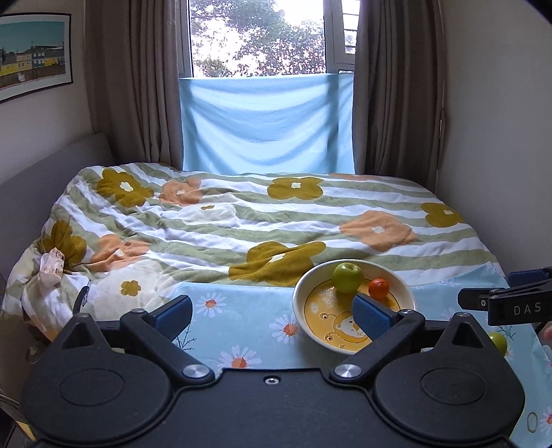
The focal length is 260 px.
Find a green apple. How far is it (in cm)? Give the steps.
Pixel: (347, 277)
Opposite edges: (339, 292), (354, 263)
Size in pixels = √((354 − 339)² + (292 − 263)²) = 33 px
Real size ≈ 5.3 cm
Distance = focal length × real size / size in pixels = 260 × 5.3 / 33 = 41.8 cm
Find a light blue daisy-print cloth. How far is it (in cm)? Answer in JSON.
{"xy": [240, 327], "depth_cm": 38.7}
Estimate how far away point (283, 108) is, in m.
1.452
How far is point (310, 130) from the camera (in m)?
1.521
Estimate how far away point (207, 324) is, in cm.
39.3
